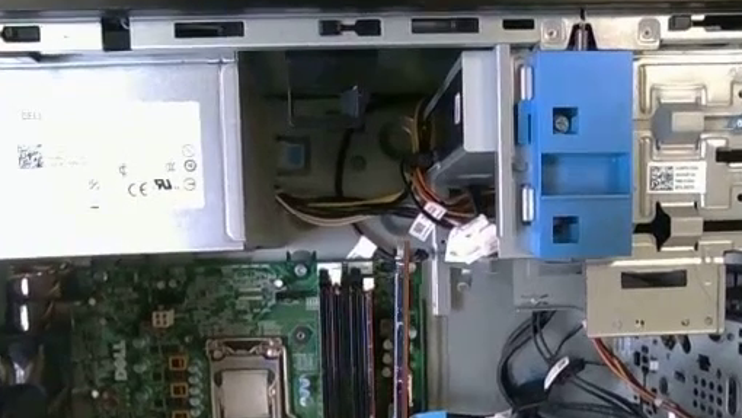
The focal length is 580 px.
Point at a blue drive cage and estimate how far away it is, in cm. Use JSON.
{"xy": [576, 115], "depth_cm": 22.8}
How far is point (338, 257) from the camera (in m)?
0.391
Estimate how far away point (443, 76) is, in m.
0.291
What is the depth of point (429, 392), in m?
0.400
